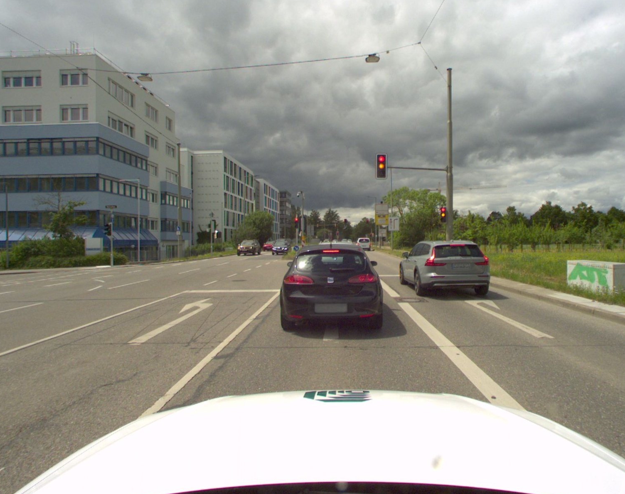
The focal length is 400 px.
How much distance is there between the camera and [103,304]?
34.7 feet

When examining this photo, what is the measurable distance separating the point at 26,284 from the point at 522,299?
19.2 m

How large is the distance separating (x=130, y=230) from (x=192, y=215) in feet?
59.9

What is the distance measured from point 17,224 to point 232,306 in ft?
143

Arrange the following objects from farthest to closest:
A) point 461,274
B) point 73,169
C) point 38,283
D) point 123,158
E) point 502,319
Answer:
point 123,158 → point 73,169 → point 38,283 → point 461,274 → point 502,319

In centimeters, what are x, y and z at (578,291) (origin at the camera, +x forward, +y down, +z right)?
(951, 105, 646)

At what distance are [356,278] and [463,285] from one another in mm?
4795

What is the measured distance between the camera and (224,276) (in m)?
18.0

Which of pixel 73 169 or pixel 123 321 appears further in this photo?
pixel 73 169

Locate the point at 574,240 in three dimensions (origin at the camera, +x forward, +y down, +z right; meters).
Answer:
(62.96, -1.01, 42.39)

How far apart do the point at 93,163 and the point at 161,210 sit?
15.4 m

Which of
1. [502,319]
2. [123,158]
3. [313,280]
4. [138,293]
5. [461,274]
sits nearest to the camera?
[313,280]

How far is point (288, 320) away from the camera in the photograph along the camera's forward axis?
6.77 m

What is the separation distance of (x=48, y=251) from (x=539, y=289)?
34449 millimetres

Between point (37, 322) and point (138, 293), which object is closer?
point (37, 322)

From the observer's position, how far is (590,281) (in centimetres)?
1091

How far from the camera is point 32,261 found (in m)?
31.5

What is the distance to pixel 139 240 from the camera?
47202 millimetres

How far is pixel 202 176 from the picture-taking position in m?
79.6

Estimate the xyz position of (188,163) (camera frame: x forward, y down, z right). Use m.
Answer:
(77.21, -15.79, -23.42)

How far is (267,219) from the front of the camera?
2425 inches

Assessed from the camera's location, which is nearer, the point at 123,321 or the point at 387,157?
the point at 123,321

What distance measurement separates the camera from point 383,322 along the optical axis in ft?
23.1
